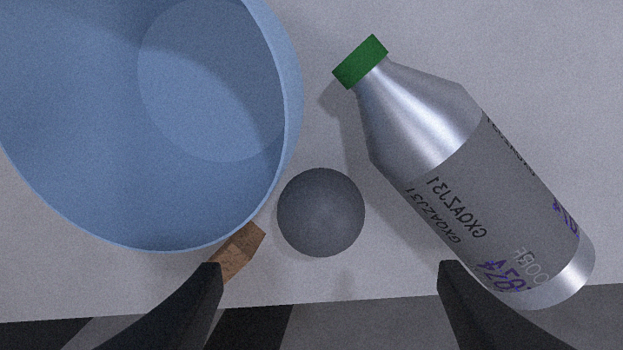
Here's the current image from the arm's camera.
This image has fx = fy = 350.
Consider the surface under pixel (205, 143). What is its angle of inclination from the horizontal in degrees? approximately 0°
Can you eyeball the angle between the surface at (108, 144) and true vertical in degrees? approximately 14°
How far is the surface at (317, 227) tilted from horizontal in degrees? approximately 10°
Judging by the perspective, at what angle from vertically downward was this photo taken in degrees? approximately 24°
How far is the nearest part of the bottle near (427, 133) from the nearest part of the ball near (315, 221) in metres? approximately 0.020 meters
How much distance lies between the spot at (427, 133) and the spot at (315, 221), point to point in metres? approximately 0.079 meters
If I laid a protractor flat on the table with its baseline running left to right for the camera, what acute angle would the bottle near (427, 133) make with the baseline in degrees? approximately 46°
